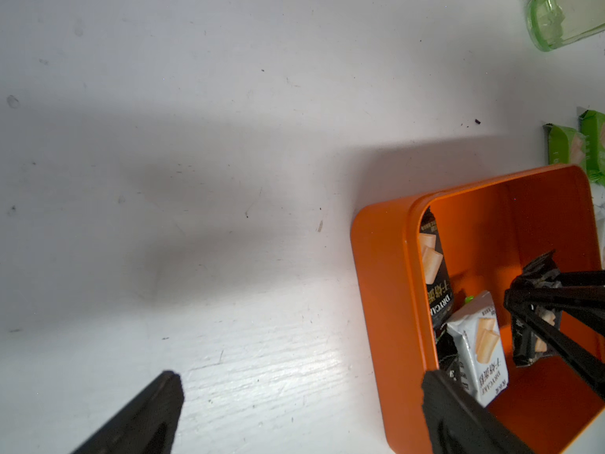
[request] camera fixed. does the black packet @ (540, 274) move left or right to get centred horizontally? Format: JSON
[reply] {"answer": "left"}
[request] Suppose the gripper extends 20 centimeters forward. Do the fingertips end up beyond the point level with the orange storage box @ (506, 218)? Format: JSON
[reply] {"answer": true}
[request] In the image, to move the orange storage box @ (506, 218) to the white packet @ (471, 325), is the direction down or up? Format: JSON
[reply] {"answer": "down"}
